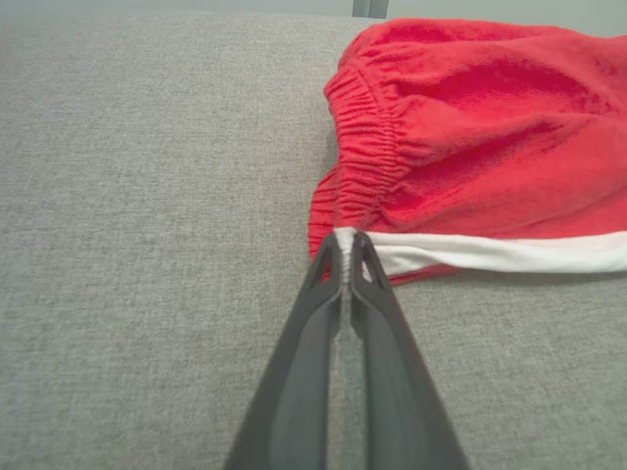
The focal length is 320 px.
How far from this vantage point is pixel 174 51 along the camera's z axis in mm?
219

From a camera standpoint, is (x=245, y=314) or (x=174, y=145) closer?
(x=245, y=314)

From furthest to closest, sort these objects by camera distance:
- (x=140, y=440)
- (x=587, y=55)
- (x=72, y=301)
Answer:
(x=587, y=55) > (x=72, y=301) > (x=140, y=440)

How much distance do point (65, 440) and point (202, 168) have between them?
0.352 ft

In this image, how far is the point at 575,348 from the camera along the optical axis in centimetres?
10.7

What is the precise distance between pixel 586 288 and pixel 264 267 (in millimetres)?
128

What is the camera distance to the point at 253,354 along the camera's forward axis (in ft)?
0.34

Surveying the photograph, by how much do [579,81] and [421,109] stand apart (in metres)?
0.08

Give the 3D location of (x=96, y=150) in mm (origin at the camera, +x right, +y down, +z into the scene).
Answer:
(-103, -40, 155)

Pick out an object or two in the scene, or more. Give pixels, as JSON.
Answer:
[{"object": "white band", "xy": [538, 252]}]

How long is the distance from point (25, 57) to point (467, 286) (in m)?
0.30

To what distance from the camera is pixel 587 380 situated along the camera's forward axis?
102 mm

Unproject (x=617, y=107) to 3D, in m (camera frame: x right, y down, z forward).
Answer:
(0.151, -0.064, 0.141)

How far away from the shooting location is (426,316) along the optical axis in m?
0.11

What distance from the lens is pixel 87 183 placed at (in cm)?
14.2

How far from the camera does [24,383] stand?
9.9 centimetres

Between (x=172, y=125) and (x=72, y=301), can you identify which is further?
(x=172, y=125)

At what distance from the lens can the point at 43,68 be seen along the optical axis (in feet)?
0.66
